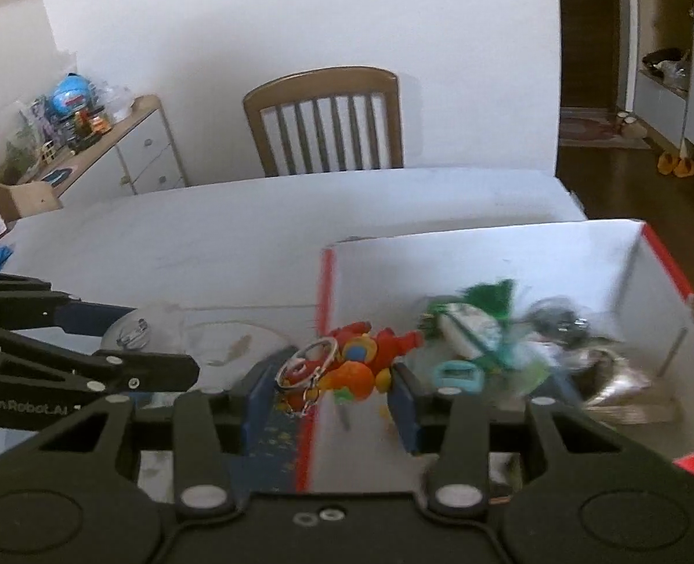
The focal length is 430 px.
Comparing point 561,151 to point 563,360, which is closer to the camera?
point 563,360

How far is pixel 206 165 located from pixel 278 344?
1134mm

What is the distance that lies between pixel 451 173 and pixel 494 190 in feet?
0.261

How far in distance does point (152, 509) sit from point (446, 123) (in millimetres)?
1336

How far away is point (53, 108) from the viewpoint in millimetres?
1050

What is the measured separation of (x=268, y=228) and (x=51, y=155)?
0.897 metres

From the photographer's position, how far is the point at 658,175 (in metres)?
1.852

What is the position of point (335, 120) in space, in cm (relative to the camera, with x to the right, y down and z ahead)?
(-3.1, -46.9, 120.4)

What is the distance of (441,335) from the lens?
0.319 meters

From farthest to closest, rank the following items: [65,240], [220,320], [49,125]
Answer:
[49,125]
[65,240]
[220,320]

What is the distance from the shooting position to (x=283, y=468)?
1.020 feet

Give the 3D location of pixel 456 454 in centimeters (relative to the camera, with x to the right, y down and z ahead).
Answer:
(1.9, 3.0, 7.0)

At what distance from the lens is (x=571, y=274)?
1.123 feet

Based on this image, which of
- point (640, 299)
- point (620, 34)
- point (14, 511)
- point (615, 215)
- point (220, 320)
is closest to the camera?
point (14, 511)

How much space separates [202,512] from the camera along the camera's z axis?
0.053 meters

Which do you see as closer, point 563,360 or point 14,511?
point 14,511

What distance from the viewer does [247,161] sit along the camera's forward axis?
1356mm

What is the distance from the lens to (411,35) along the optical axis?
1.069 metres

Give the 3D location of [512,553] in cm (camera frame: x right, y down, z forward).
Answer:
(2.1, 3.5, 4.5)

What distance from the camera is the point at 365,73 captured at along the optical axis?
3.535ft

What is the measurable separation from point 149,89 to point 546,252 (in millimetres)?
1318

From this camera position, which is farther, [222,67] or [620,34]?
[620,34]

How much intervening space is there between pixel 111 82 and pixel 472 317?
1.404 m
